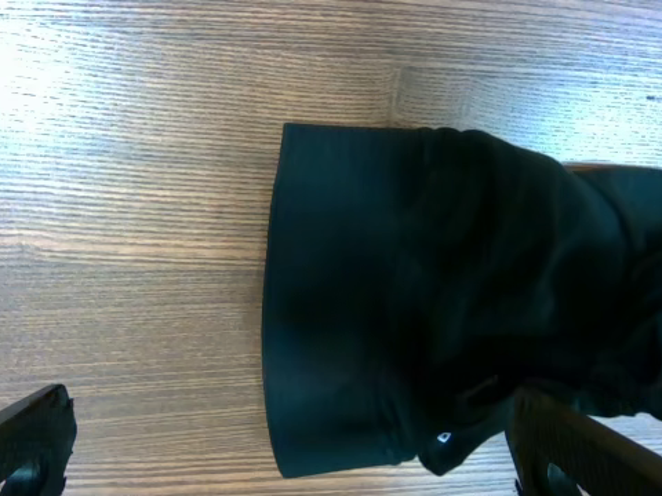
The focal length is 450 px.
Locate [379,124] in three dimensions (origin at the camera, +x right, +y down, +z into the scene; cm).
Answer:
(2.2, -5.8, 21.1)

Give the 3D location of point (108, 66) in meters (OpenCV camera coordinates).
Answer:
(-0.091, -0.074, 0.174)

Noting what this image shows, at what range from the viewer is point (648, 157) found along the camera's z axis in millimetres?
254

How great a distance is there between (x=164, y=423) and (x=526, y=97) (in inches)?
9.94

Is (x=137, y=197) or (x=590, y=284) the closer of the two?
(x=137, y=197)

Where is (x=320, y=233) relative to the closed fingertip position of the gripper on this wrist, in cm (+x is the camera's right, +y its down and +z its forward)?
(0.3, -4.1, 11.9)

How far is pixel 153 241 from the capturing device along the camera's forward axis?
20.3 centimetres

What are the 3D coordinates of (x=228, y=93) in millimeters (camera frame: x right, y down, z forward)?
(-45, -67, 189)

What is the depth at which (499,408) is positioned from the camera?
8.85 inches

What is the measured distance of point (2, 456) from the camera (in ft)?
0.22

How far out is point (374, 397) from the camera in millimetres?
240

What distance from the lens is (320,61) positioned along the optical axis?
0.20 meters

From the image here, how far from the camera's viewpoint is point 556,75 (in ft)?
0.73

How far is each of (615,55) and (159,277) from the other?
24.7 centimetres

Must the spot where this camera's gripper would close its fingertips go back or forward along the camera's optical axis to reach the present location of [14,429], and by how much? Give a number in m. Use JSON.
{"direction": "back", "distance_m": 0.024}

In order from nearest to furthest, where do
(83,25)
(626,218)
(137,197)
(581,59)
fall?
(83,25)
(137,197)
(581,59)
(626,218)

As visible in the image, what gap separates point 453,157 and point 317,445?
0.552ft

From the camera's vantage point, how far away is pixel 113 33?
171 millimetres

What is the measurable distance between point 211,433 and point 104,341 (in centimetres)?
8.2

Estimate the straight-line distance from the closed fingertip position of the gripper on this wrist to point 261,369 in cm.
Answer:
15.2

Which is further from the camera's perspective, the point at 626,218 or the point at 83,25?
the point at 626,218

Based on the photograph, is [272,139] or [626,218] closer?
[272,139]

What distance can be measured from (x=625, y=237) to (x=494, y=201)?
0.290ft

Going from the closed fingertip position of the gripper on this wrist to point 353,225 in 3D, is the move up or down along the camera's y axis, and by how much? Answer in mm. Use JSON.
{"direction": "up", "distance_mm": 45}

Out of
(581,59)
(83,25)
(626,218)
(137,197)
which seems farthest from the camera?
(626,218)

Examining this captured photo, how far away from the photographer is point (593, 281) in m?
0.24
